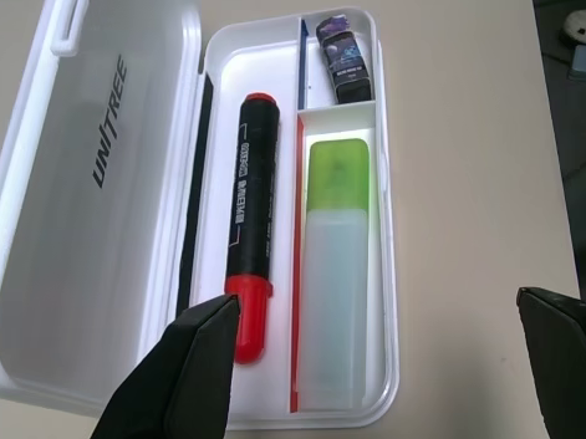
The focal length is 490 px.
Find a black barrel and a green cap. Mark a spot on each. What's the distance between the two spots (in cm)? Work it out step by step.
Black barrel: pixel (249, 226), depth: about 20.5 cm
Green cap: pixel (339, 177), depth: about 21.5 cm
Difference in the image plane: about 4.4 cm
Depth difference = 21.5 - 20.5 = 1.0 cm
Straight-line distance = sqrt(difference in the image plane^2 + depth difference^2) = sqrt(4.4^2 + 1.0^2) = 4.5 cm
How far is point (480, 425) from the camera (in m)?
0.176
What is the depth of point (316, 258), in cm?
20.4
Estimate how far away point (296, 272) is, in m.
0.204
